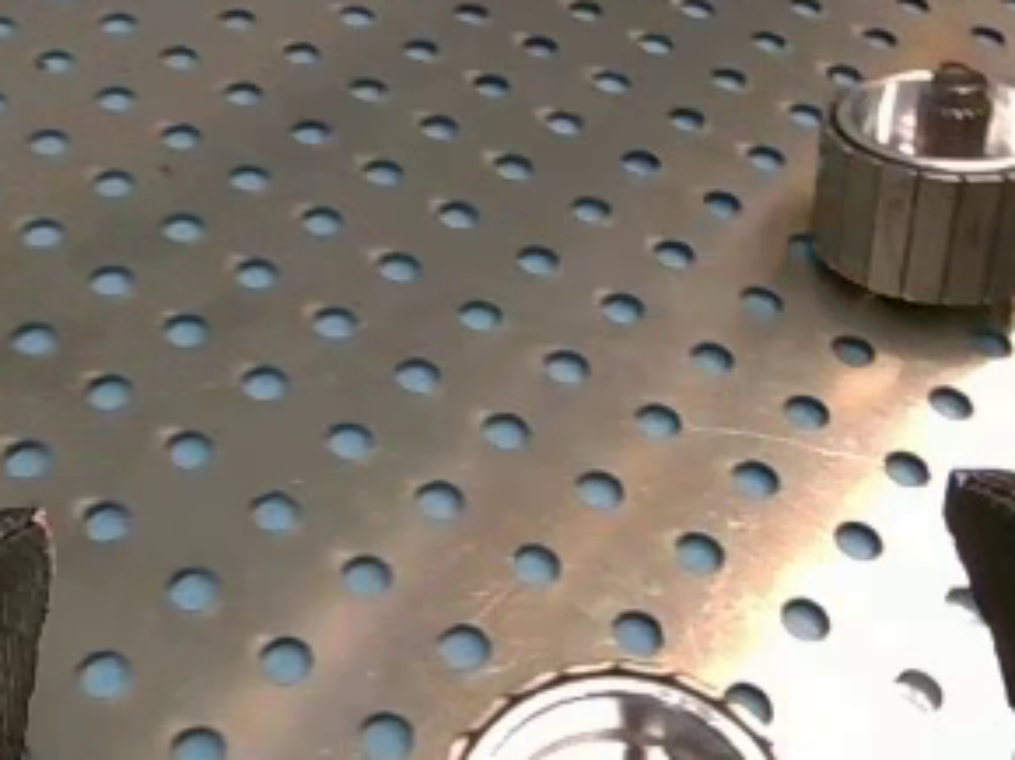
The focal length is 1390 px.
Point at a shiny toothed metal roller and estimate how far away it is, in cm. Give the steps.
Location: (946, 166)
Endpoints: (920, 304), (969, 67)
Apparent size = √((969 - 920)² + (304 - 67)²) = 242 px
True size ≈ 4.8 cm
Depth = focal length × true size / apparent size = 1390 × 4.8 / 242 = 27.6 cm
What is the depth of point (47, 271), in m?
0.29
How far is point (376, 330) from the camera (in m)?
0.28
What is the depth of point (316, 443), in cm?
26.1
